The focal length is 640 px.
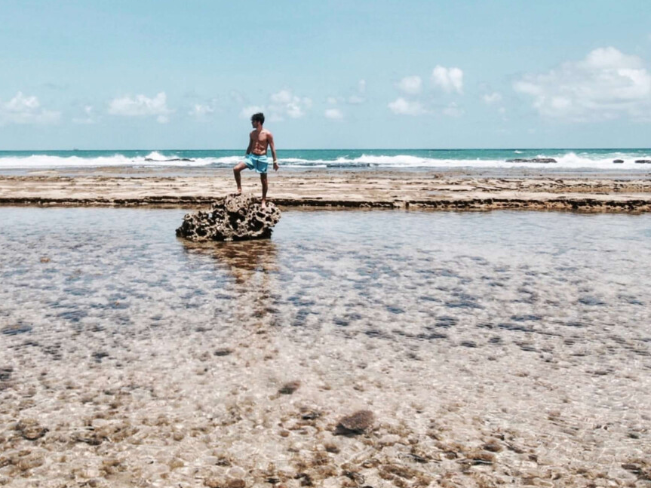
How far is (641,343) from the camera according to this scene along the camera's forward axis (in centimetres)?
804

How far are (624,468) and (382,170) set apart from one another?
183 feet

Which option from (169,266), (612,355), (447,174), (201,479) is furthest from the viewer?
(447,174)

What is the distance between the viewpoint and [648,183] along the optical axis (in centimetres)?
3835

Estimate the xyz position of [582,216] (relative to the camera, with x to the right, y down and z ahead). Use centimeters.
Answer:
(799, -99, 2154)

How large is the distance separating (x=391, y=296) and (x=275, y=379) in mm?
3869

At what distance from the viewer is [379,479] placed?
15.1 ft

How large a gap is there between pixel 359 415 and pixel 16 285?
6.88 metres

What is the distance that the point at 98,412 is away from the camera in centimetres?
541

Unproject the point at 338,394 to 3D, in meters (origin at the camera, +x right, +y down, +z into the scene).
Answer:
(0.07, 1.34, 6.08)

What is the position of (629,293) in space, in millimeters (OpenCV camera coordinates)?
(4571, 676, 10671)

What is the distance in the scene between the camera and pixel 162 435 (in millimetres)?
5065

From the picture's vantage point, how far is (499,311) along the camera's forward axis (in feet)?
30.5

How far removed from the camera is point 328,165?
7450cm

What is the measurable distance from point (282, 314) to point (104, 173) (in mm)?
45124

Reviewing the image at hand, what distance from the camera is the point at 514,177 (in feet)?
148

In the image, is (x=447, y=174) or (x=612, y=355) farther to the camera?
(x=447, y=174)

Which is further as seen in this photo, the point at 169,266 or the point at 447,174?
the point at 447,174

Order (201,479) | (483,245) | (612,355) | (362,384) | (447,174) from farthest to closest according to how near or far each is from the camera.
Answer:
(447,174) → (483,245) → (612,355) → (362,384) → (201,479)

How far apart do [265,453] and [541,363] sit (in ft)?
11.7

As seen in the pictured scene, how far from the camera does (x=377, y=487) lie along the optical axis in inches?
177

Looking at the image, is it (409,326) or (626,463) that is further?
(409,326)

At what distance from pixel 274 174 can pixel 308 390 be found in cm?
4443
